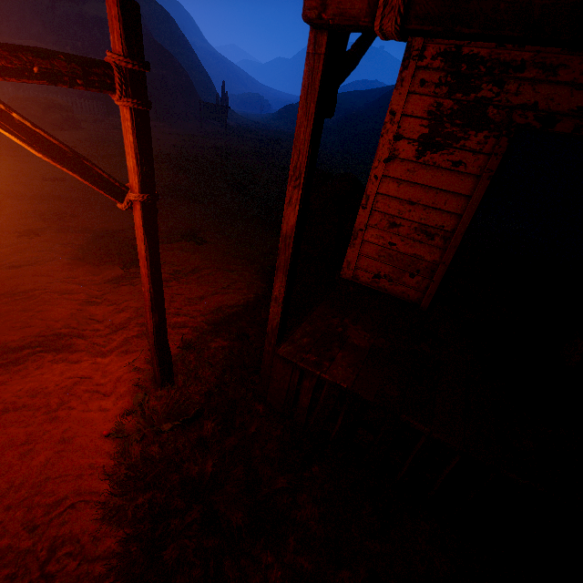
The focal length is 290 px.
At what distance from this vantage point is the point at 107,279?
516 centimetres

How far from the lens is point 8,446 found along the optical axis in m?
2.71

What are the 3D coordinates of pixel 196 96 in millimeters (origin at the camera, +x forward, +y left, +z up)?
(30594, 9991, 20507)

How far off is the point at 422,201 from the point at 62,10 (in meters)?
36.3

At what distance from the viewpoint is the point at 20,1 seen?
23.2 metres

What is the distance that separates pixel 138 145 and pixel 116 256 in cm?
439

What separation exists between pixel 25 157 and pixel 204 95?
41.6 metres

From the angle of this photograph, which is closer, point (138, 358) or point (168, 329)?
point (138, 358)

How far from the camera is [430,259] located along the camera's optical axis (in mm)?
3693

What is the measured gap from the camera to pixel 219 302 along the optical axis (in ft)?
16.7

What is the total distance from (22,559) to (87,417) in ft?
3.73

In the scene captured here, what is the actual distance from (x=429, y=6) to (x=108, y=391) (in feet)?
13.7

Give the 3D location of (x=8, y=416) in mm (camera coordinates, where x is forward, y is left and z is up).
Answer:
(2926, 2839, -1257)

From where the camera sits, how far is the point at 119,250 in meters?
5.96

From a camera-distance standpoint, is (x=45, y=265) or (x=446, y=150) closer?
(x=446, y=150)

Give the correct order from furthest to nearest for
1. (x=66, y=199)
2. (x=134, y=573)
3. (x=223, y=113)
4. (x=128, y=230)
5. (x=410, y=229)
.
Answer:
(x=223, y=113), (x=66, y=199), (x=128, y=230), (x=410, y=229), (x=134, y=573)

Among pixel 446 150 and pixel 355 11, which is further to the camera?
pixel 446 150

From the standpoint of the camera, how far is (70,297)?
4.58 meters

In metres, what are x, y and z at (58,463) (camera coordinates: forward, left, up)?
(2.65, 2.11, -1.56)

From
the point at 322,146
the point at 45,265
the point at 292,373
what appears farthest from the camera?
the point at 322,146

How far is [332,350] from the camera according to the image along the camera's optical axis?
2988 mm

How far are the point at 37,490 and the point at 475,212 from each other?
4.97m

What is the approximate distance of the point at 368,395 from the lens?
8.38 ft
